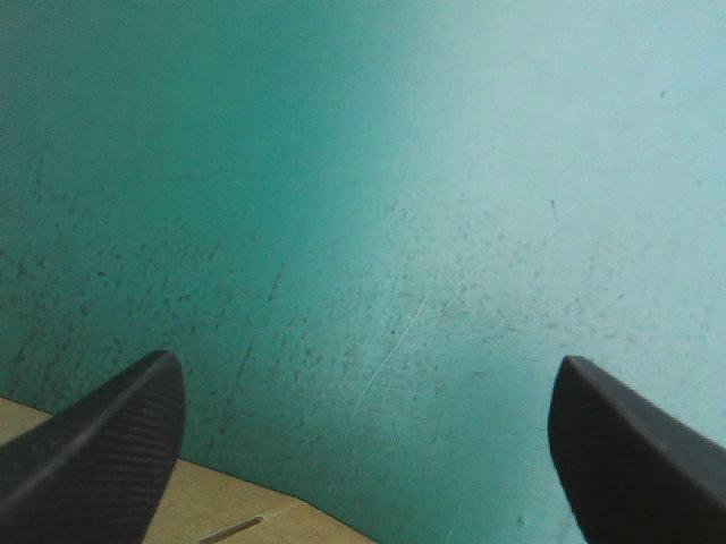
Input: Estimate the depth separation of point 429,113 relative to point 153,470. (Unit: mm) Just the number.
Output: 242
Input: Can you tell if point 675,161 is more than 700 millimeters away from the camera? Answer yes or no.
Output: No
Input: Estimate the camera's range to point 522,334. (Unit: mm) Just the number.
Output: 310
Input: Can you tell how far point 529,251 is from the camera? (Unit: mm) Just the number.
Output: 318
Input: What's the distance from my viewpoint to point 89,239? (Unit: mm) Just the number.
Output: 380
